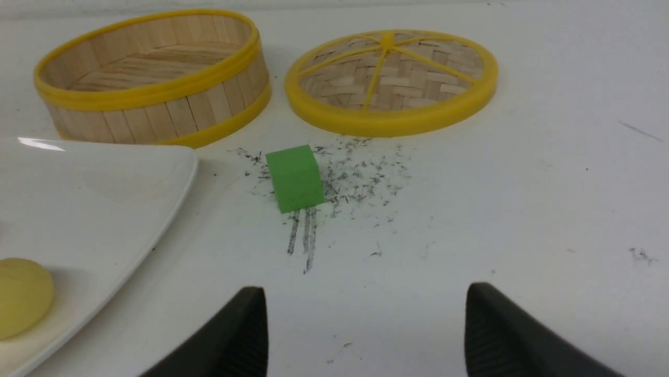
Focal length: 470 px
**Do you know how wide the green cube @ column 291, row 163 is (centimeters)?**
Something like 3.4 centimeters.

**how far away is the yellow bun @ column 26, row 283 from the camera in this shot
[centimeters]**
Close to 27.4 centimeters.

